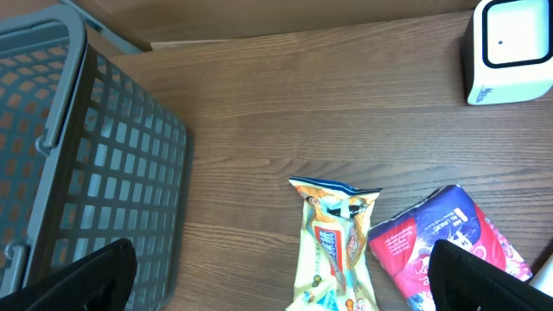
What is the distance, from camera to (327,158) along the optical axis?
1.506 feet

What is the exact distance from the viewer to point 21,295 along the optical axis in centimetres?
6.1

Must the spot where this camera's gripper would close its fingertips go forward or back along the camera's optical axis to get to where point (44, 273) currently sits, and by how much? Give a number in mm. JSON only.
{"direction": "forward", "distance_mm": 168}

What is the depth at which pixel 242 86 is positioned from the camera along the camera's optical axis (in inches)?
21.73

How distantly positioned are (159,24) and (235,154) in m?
0.378

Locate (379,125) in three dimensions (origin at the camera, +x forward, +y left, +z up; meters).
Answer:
(0.444, -0.162, 0.048)

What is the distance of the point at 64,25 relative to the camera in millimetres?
322

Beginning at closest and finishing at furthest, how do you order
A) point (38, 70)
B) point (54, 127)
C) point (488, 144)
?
point (54, 127)
point (488, 144)
point (38, 70)

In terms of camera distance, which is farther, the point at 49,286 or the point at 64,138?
the point at 64,138

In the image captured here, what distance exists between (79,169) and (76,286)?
28.8 centimetres

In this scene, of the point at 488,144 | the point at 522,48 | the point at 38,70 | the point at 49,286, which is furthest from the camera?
the point at 38,70

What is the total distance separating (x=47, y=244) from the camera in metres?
0.264

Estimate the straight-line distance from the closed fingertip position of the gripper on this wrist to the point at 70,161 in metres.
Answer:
0.290

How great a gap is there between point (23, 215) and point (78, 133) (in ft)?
1.002

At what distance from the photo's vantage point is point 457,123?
1.335ft

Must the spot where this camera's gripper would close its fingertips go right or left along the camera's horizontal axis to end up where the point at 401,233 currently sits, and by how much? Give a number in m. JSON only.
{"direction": "right", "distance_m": 0.153}

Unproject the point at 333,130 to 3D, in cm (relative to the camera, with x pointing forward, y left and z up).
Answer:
(46.7, -9.4, 4.2)

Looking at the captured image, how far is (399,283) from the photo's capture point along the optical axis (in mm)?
338

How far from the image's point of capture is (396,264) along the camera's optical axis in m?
0.338

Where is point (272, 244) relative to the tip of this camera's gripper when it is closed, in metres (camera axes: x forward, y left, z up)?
(0.357, 0.007, -0.110)

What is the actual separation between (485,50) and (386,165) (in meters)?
0.192

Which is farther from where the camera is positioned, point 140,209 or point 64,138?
point 140,209

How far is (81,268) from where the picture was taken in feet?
0.237

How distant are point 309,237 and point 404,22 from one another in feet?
1.278

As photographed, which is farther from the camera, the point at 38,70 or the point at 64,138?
the point at 38,70

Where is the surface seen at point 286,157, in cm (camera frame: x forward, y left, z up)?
(48.3, -1.5, -0.3)

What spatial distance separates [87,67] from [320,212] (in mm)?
320
